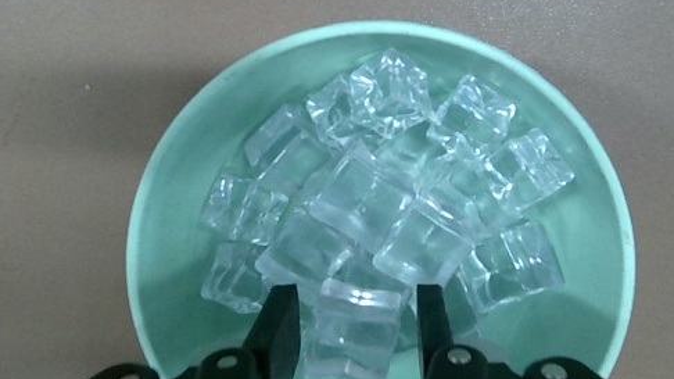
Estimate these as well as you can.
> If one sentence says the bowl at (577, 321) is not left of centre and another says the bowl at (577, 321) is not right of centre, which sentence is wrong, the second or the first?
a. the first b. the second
b
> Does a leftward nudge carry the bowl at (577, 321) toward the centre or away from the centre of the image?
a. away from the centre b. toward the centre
b
